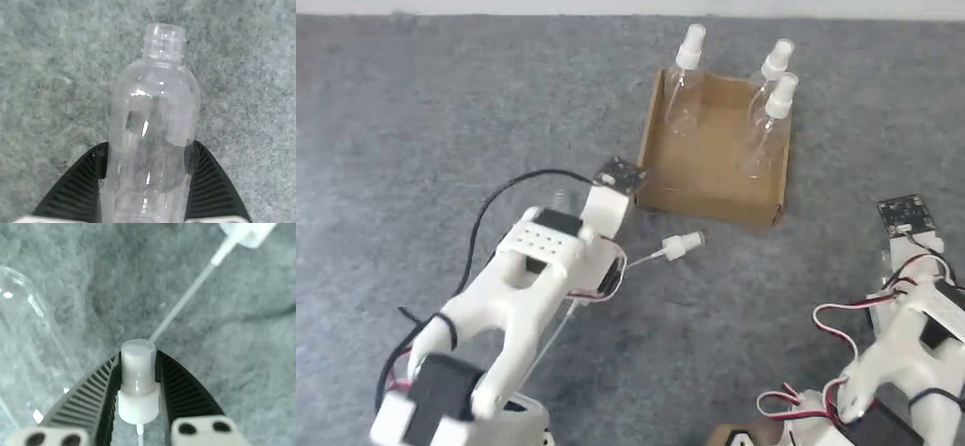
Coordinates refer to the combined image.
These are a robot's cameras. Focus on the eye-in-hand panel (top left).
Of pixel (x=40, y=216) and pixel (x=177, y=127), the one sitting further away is pixel (x=177, y=127).
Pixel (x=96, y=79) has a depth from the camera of 0.123m.
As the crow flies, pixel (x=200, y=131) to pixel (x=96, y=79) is 0.069m.
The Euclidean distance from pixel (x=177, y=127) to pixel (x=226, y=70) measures 0.046m.
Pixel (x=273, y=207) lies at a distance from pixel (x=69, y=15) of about 0.181m.
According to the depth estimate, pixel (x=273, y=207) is 0.166m from the camera.
